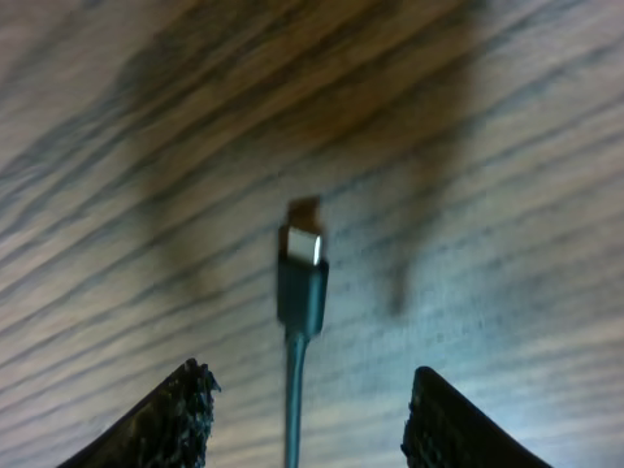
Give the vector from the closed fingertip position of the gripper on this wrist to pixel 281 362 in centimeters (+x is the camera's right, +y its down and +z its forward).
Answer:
(-0.9, 0.1, 2.4)

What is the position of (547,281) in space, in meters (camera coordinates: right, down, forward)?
(0.057, 0.011, 0.101)

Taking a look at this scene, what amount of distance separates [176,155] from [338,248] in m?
0.04

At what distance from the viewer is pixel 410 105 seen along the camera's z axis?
8.3 centimetres

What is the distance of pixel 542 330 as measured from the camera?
108 mm

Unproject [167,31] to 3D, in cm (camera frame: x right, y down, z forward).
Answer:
(-2.7, -3.8, 7.9)

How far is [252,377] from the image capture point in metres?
0.12

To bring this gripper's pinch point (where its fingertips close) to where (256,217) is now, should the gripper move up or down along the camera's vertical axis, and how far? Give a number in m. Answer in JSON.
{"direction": "up", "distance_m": 0.038}

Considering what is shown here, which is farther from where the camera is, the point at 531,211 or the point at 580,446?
the point at 580,446

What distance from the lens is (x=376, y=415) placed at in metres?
0.13

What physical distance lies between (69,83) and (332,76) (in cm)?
5.3

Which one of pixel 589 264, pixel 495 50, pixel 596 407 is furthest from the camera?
pixel 596 407

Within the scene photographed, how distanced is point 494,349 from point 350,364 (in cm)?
3.9

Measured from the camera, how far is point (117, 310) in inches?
4.43

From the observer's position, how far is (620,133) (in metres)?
0.08

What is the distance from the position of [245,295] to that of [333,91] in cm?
5.5

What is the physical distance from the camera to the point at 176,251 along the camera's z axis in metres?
0.10

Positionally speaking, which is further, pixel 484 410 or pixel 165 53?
pixel 484 410

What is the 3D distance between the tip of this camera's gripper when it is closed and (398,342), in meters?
0.03

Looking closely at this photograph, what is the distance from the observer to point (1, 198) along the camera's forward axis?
98mm

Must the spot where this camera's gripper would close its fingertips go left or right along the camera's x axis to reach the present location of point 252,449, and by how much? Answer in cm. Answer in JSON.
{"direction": "left", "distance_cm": 2.0}

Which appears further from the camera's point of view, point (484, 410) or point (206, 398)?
point (484, 410)

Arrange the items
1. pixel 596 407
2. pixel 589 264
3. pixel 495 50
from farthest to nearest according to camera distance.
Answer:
pixel 596 407 > pixel 589 264 > pixel 495 50

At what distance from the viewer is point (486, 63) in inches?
3.08

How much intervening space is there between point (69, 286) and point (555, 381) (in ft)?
0.44

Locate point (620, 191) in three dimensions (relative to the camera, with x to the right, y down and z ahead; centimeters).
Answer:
(6.6, -0.9, 8.9)
